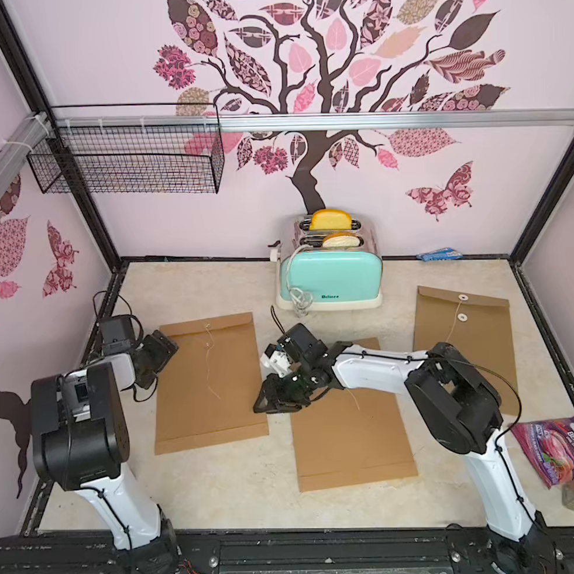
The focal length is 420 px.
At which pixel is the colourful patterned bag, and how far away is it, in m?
(564, 449), 0.848 m
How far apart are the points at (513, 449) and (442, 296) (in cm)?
41.4
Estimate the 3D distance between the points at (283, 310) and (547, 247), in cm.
75.1
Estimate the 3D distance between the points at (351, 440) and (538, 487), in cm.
37.2
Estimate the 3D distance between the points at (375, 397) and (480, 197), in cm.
60.5
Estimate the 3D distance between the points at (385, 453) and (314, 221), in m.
0.557
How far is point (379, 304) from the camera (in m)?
1.113
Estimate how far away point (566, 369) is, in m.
1.059
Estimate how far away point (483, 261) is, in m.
1.258
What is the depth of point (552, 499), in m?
0.824
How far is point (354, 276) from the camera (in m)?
1.017
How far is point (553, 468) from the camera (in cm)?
82.6
